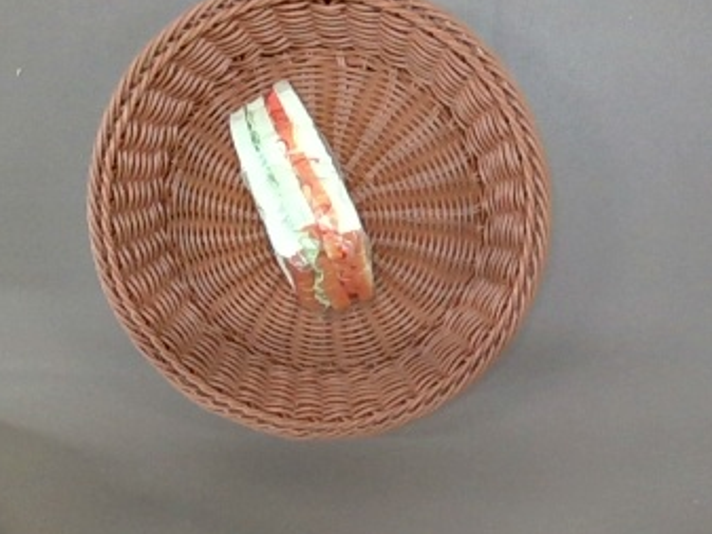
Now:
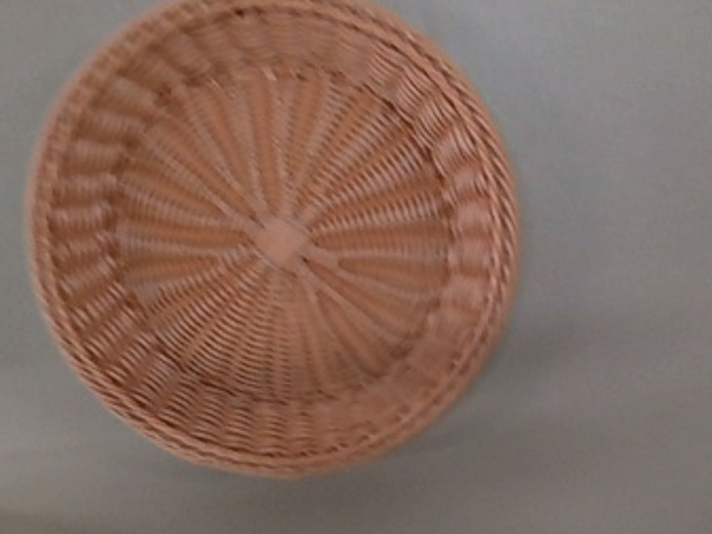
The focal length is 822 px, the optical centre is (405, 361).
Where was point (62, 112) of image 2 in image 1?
[144, 62]
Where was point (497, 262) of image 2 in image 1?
[521, 273]
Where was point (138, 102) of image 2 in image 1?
[214, 64]
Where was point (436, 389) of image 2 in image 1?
[443, 380]
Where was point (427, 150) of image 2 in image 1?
[474, 158]
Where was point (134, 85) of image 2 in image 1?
[213, 48]
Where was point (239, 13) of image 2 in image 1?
[325, 0]
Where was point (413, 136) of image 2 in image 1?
[463, 142]
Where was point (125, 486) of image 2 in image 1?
[134, 421]
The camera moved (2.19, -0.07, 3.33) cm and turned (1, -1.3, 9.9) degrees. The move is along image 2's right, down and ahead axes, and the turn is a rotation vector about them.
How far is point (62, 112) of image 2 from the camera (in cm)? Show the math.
Same point in image 1: (144, 62)
Lens distortion: small
Corrected for the turn = (144, 62) rotated by (-1, 1.3, -9.9) degrees = (120, 127)
Shift in x = 120 - 62 = 58 px
Pixels from centre = 120 - 405 = -285 px
Depth = (focal length · move right - pixels from centre · move ahead) / shift = (822 · 2.19 - (-285) · 3.33) / 58 = (1800.18 - (-949.05)) / 58 = 2749.23 / 58 = 47.4 cm
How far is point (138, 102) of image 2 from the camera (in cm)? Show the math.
Same point in image 1: (214, 64)
Lens distortion: small
Corrected for the turn = (214, 64) rotated by (-1, 1.3, -9.9) degrees = (188, 117)
Shift in x = 188 - 138 = 50 px
Pixels from centre = 188 - 405 = -217 px
Depth = (focal length · move right - pixels from centre · move ahead) / shift = (822 · 2.19 - (-217) · 3.33) / 50 = (1800.18 - (-722.61)) / 50 = 2522.79 / 50 = 50.5 cm
